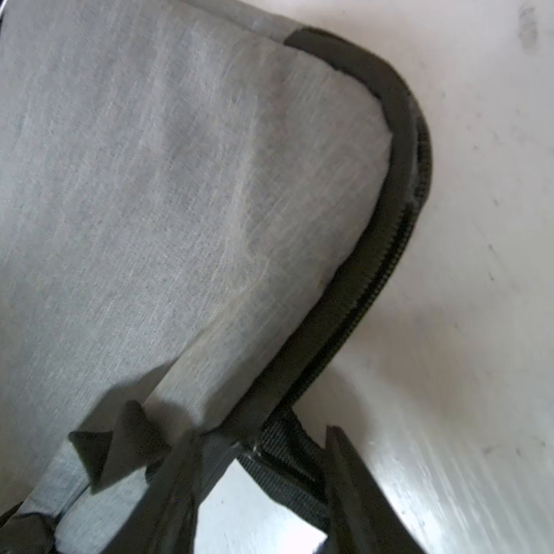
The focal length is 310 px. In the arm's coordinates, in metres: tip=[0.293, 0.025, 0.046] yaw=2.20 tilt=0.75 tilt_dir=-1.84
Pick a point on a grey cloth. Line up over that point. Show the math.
Grey cloth: at (176, 171)
Going straight down, the gripper lands at: (266, 439)
Gap right in the picture ≈ -0.042 m
Gap up in the picture ≈ 0.095 m
Picture right, in the arm's axes = (cos(yaw), sin(yaw)) = (cos(2.20), sin(2.20)) = (-0.589, 0.808)
Picture up, in the arm's axes = (-sin(yaw), cos(yaw)) = (-0.808, -0.589)
Move = gap right × picture right + gap up × picture up = -0.042 × (-0.589, 0.808) + 0.095 × (-0.808, -0.589) = (-0.052, -0.090) m
New position = tip + move = (0.293, 0.025) + (-0.052, -0.090) = (0.241, -0.065) m
Length of the move = √((-0.052)² + (-0.090)²) = 0.104 m
Lined up before the move (within 0.02 m)? 0.104 ≥ 0.02, so no
